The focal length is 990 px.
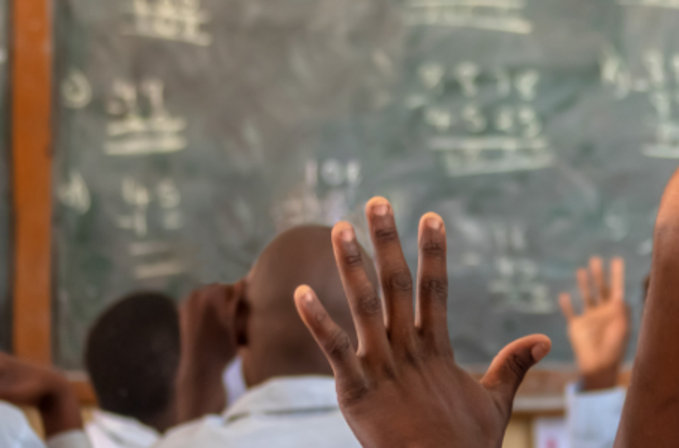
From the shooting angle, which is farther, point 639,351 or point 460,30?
point 460,30

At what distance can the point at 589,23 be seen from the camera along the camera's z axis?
2998 millimetres

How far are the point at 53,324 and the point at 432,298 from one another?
102 inches

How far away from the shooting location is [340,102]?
3.11m

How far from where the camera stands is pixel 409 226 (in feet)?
9.94

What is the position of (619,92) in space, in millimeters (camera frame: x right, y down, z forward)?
(865, -407, 2986)

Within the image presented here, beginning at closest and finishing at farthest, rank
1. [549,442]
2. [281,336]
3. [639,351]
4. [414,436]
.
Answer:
1. [414,436]
2. [639,351]
3. [281,336]
4. [549,442]

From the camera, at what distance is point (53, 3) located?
324cm

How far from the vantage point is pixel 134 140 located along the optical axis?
320cm

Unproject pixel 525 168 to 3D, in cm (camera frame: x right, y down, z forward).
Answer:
(57, -17, 302)

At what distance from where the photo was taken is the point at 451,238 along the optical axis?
9.93 ft

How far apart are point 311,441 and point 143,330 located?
1.30 m

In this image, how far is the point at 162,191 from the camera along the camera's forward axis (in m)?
3.18

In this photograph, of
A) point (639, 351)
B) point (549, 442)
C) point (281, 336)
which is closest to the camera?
point (639, 351)

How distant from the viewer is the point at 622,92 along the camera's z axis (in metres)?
2.98

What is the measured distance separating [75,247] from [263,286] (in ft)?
5.44

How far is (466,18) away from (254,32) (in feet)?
2.22

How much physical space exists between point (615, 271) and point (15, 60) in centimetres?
205

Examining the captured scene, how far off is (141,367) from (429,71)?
124cm

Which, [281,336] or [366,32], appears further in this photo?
[366,32]

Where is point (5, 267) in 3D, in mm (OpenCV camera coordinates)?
(-1047, 135, 3236)

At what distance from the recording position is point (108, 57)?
127 inches

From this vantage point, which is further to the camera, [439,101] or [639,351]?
[439,101]
